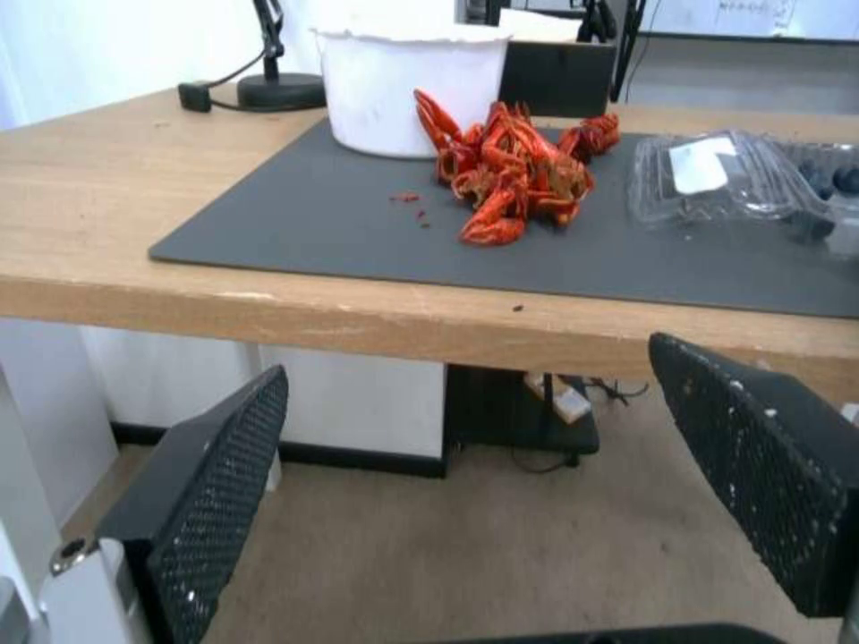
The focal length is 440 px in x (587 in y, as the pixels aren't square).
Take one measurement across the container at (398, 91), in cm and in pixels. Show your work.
Physical span: about 18.0 cm
Edge pixels: (325, 93), (498, 89)
Span in the image = sqrt((498 - 325)^2 + (93 - 89)^2) = 173 px
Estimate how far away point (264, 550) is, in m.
1.004
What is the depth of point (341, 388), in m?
1.112
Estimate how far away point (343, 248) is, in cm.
29.1
